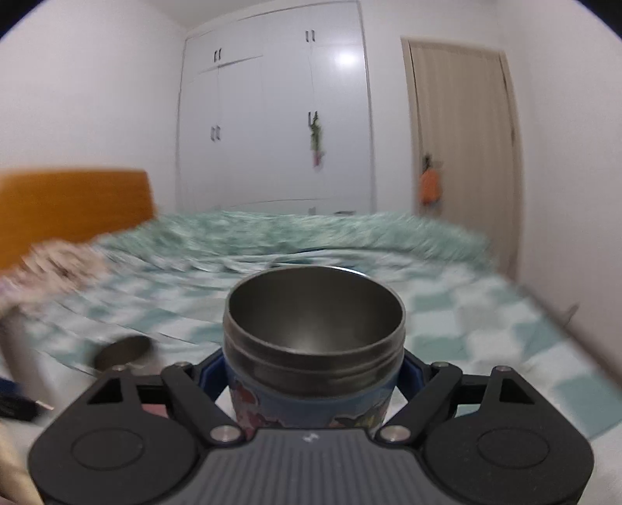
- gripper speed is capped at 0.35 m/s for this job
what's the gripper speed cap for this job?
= the gripper speed is capped at 0.35 m/s.
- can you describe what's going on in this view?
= a black and grey gripper is right up close to an open metal container with a patterned outside. behind it is a bed with green and white checked bedding, and further back there are white built-in cupboards and a closed door.
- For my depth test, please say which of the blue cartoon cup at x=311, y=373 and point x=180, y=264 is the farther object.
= point x=180, y=264
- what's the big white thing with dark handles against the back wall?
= a built-in wardrobe
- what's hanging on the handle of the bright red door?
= the door is light wood-coloured, not red; something orange hangs there
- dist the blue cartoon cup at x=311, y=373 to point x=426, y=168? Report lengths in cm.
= 221
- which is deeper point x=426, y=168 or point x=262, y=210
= point x=262, y=210
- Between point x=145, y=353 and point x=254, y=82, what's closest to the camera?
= point x=145, y=353
